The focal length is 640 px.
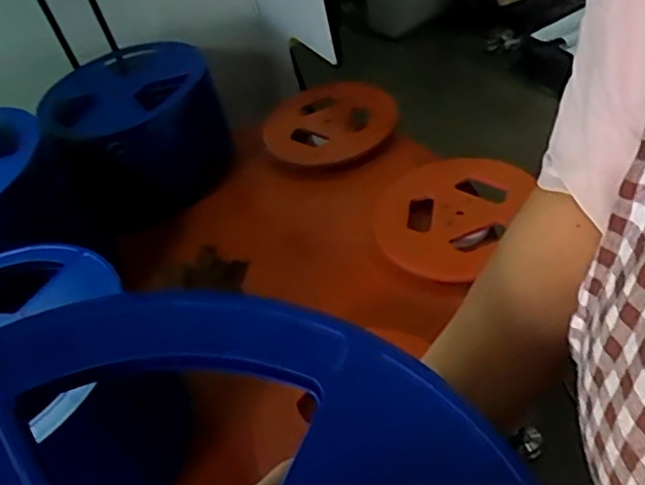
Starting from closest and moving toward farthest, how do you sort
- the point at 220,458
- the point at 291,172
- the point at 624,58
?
the point at 624,58 < the point at 220,458 < the point at 291,172

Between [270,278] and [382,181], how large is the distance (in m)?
0.252

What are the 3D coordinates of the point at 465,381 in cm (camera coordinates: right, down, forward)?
(7.2, 7.1, 32.7)

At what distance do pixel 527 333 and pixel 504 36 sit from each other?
2036mm

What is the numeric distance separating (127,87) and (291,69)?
1.208 feet

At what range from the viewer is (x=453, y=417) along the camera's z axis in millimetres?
275

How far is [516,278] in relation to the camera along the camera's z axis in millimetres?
346

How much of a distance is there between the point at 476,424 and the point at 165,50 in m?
1.048

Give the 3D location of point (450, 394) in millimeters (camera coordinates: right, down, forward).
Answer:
(55, 66, 279)

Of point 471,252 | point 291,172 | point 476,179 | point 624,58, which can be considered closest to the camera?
point 624,58

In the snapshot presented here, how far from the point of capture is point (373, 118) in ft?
3.897

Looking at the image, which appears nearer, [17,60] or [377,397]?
[377,397]

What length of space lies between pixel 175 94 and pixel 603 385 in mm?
1007

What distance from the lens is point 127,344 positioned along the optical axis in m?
0.276

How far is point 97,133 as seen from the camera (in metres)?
1.028

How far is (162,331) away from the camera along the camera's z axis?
0.282m

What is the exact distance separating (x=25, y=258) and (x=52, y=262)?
3.9 cm

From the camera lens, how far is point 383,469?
26.8 cm

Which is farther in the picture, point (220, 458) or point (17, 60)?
point (17, 60)

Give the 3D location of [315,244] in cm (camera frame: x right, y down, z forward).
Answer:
(-1.1, 0.4, 107.2)

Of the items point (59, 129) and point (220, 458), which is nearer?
point (220, 458)

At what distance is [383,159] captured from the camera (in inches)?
45.38

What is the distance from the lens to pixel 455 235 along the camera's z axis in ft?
3.248
